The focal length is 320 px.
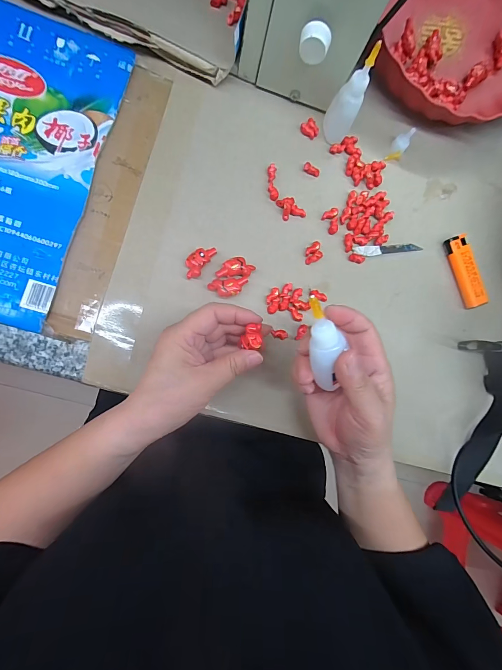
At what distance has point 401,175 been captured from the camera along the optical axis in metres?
0.377

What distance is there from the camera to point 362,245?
352 mm

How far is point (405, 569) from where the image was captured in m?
0.262

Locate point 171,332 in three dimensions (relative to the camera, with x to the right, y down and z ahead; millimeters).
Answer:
(-60, -1, 242)

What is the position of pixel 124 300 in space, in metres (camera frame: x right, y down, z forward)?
(-0.120, -0.032, 0.303)

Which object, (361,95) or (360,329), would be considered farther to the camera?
(361,95)

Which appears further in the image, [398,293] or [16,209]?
[398,293]

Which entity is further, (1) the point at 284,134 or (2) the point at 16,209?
(1) the point at 284,134

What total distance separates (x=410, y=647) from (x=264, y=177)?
1.286 feet

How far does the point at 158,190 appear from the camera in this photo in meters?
0.321

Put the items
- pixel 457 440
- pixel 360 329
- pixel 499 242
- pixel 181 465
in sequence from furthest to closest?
1. pixel 499 242
2. pixel 457 440
3. pixel 181 465
4. pixel 360 329

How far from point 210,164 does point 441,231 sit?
26.5 centimetres

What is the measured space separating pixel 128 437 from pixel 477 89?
54.9 centimetres

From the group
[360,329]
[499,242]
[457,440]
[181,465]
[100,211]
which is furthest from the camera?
[499,242]

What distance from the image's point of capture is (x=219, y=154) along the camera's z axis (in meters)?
0.335

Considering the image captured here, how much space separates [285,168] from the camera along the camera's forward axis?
0.349 m

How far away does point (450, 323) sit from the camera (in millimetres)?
363

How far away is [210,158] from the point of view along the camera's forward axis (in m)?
0.334

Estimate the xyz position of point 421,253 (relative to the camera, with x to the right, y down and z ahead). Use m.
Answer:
(0.189, -0.090, 0.366)

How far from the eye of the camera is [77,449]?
0.244m

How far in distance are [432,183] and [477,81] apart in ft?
0.426

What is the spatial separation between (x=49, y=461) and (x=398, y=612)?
0.276 meters

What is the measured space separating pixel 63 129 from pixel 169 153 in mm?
98
